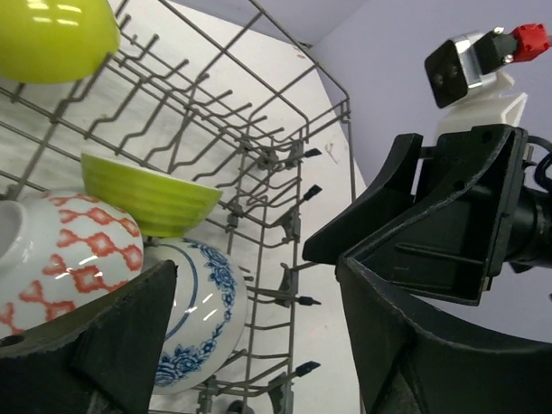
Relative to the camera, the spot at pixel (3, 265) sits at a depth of 17.4 cm.
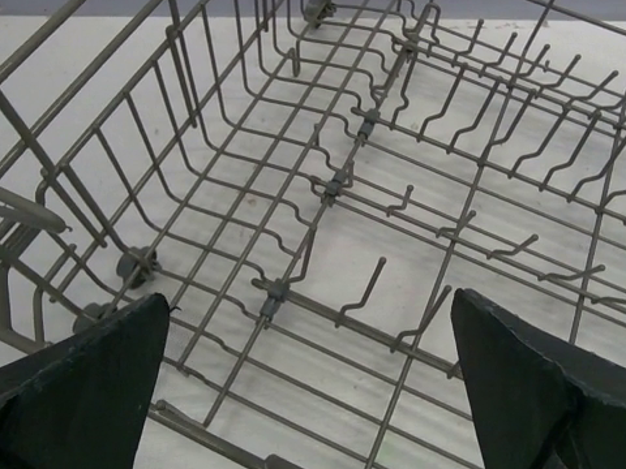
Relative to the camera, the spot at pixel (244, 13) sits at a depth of 56.1 cm.
